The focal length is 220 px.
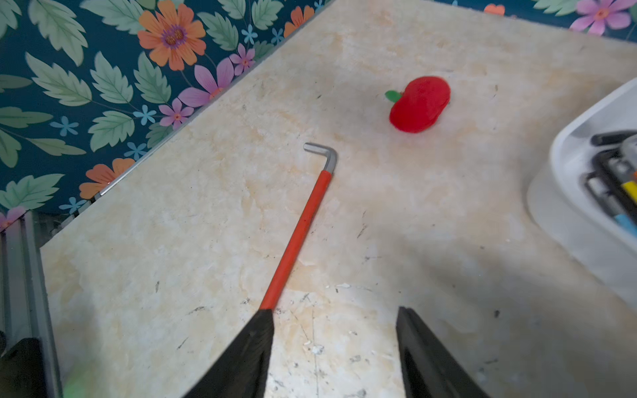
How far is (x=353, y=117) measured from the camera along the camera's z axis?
0.981ft

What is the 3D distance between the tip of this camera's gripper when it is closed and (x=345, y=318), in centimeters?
11.8

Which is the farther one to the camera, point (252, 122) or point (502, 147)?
point (252, 122)

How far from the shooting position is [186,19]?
0.361 metres

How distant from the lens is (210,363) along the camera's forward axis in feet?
0.674

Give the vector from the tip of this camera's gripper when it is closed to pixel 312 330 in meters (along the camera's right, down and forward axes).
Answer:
(-0.012, 0.063, 0.105)

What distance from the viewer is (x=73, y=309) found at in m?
0.260

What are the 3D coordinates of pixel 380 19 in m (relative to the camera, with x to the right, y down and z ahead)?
(0.095, -0.281, 0.384)

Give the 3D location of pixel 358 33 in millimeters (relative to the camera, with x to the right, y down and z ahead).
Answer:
(57, -255, 378)

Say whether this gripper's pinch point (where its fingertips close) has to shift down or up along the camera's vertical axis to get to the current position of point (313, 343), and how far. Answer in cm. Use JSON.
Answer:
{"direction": "down", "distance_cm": 7.1}

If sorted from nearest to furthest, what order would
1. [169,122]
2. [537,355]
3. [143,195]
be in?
[537,355]
[143,195]
[169,122]

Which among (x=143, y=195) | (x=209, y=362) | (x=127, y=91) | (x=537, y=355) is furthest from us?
(x=127, y=91)

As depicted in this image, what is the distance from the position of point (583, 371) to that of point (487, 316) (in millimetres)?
61

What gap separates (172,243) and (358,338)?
23.7cm

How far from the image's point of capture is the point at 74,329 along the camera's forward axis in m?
0.248

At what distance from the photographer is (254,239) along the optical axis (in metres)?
0.251

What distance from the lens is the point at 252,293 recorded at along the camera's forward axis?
0.225 metres

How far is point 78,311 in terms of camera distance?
0.257 metres

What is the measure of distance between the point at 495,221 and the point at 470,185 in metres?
0.038

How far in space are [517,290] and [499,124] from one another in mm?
166

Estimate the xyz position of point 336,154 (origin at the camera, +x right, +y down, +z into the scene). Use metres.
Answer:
(0.014, -0.047, 0.276)

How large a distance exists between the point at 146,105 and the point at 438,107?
0.446 meters

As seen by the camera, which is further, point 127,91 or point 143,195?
point 127,91

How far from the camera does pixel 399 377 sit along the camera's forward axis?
0.572ft

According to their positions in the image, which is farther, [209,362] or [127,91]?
[127,91]

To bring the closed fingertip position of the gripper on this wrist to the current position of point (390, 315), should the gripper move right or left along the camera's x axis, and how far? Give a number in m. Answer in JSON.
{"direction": "right", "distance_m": 0.056}

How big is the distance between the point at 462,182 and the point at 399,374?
175 millimetres
